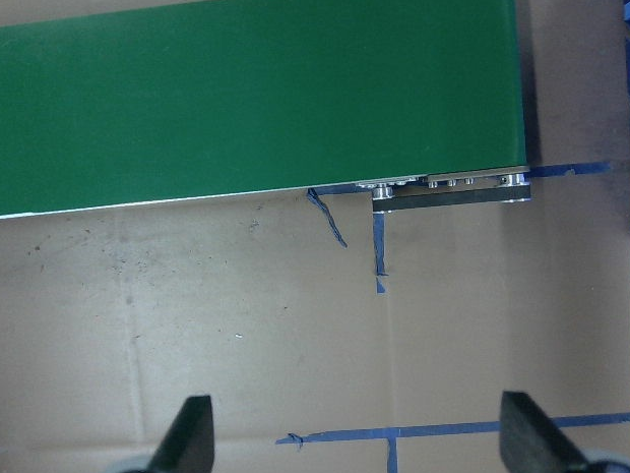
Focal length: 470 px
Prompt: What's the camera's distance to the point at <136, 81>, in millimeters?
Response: 374

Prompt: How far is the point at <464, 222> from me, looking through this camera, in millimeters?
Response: 439

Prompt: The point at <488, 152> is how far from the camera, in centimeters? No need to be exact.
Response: 36

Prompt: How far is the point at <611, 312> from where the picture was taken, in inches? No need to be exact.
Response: 17

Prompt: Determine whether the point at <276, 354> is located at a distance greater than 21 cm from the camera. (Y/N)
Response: Y.

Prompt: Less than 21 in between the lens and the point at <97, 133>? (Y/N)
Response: Y.

